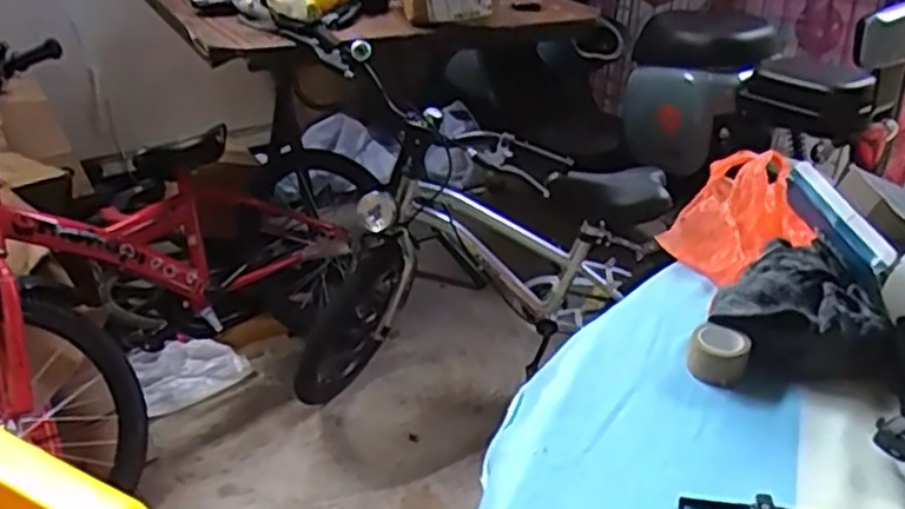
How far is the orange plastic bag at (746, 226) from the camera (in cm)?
66.7
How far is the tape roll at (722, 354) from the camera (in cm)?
52.1
